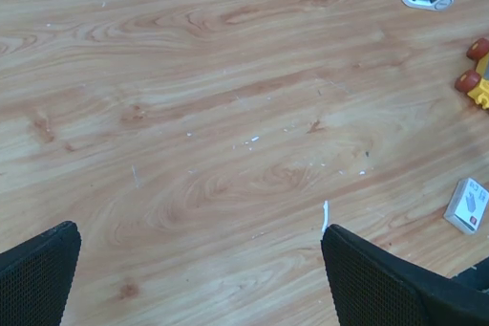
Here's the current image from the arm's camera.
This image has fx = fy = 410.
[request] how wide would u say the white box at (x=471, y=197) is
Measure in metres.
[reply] 0.036 metres
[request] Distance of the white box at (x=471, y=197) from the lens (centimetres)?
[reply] 45.2 centimetres
